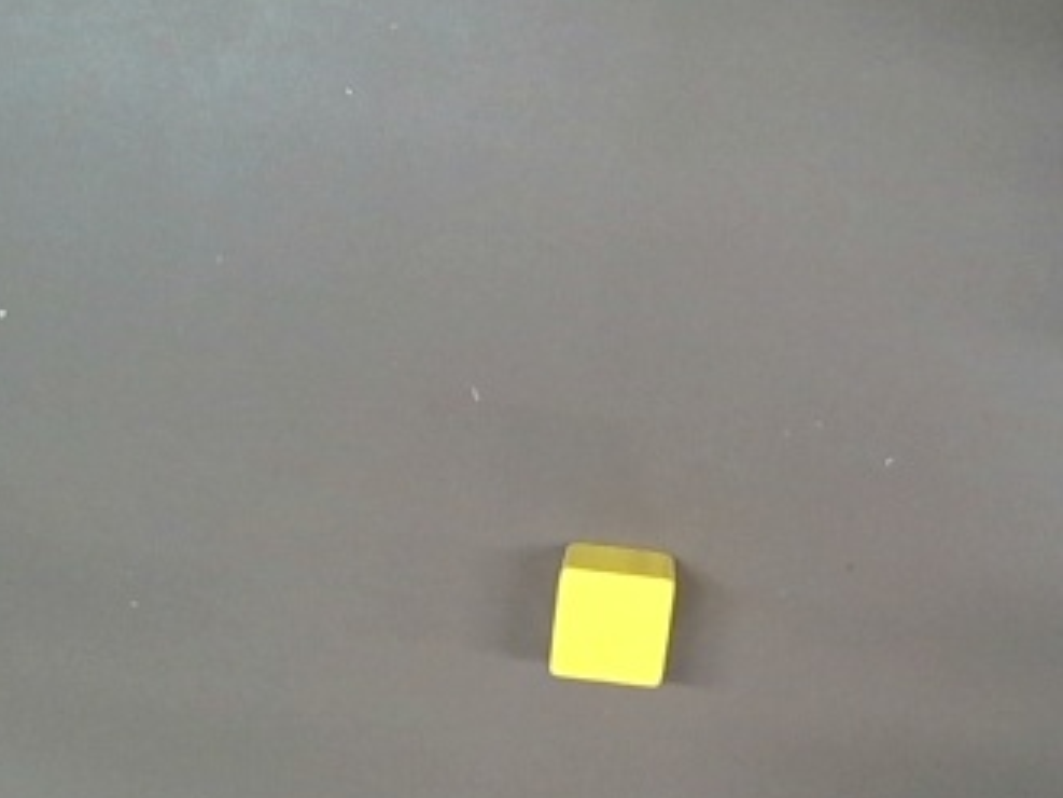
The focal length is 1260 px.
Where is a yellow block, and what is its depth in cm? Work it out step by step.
Location: (615, 592)
Endpoints: (556, 607), (671, 622)
Span in the image = sqrt((671 - 556)**2 + (622 - 607)**2) = 116 px
Physical span ~ 5.0 cm
Depth = focal length * physical span / span in the image = 1260 * 5.0 / 116 = 54.3 cm
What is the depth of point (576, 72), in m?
0.55
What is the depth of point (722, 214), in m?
0.56
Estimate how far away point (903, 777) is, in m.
0.60
